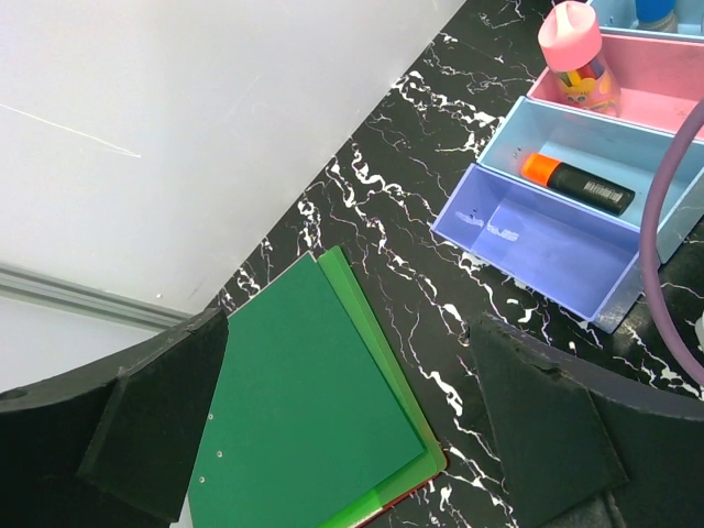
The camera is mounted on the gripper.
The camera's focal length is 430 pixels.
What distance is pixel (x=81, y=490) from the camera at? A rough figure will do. 7 cm.
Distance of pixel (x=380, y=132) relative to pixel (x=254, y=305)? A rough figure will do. 31 cm.
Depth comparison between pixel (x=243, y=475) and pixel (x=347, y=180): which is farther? Pixel (x=347, y=180).
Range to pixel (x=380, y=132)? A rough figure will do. 63 cm.
